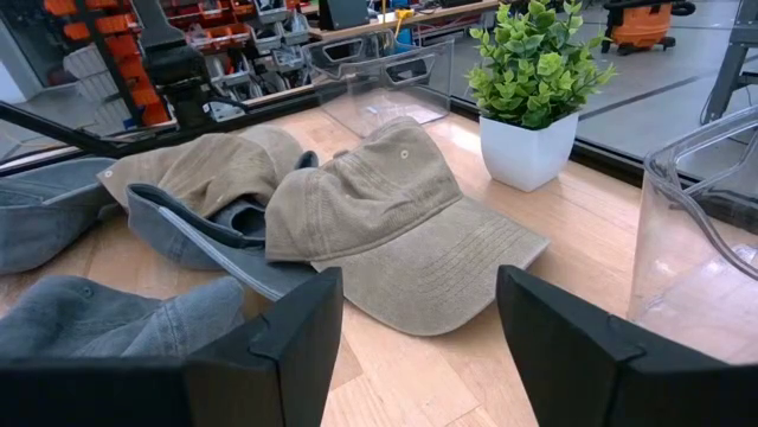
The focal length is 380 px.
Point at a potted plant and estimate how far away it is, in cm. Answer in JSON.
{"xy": [535, 77], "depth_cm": 30.4}
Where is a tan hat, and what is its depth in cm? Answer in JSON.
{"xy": [372, 214], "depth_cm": 28.1}
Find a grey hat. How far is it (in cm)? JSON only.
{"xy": [38, 235], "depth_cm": 36.7}
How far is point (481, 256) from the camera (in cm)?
24.9
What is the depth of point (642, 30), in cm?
363.3
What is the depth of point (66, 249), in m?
0.410
